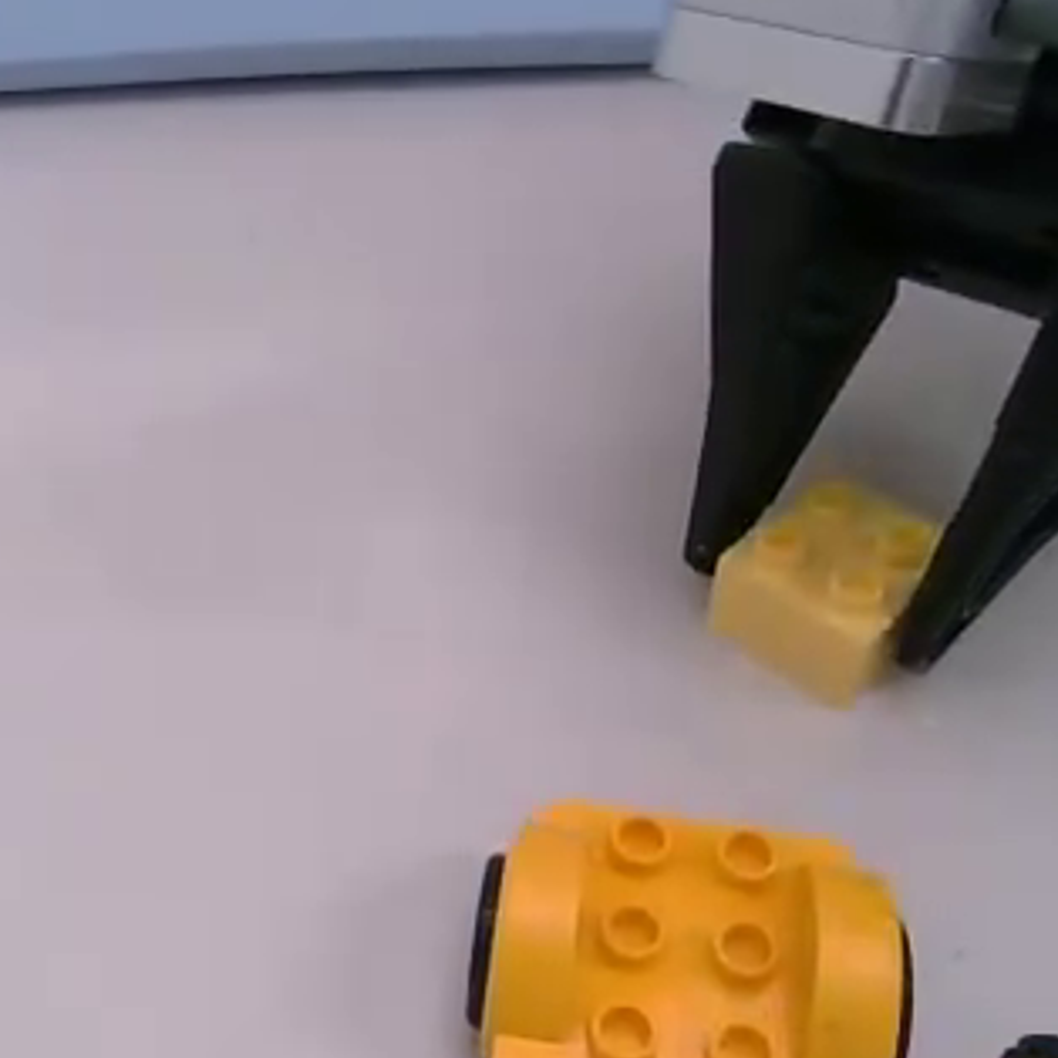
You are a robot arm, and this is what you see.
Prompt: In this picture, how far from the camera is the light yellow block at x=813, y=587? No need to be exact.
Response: approx. 24 centimetres

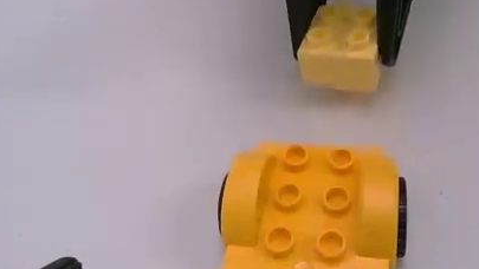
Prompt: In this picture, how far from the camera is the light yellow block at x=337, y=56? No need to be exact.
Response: approx. 19 centimetres

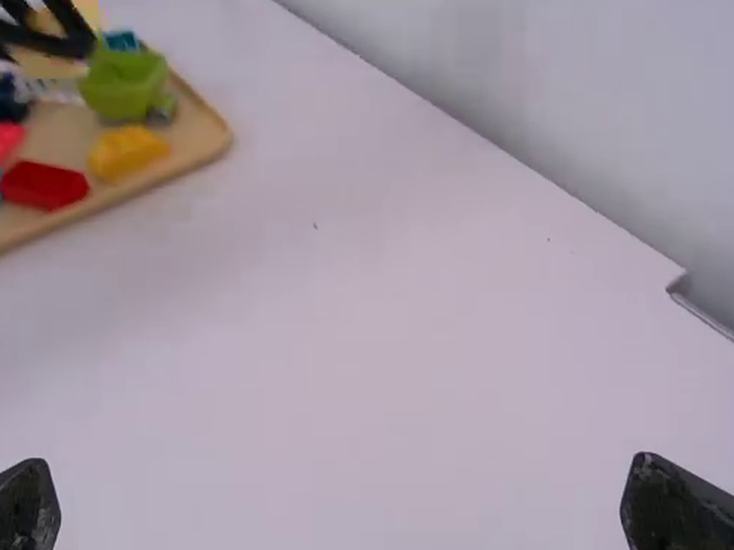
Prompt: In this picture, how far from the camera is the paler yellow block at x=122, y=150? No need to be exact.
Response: approx. 49 centimetres

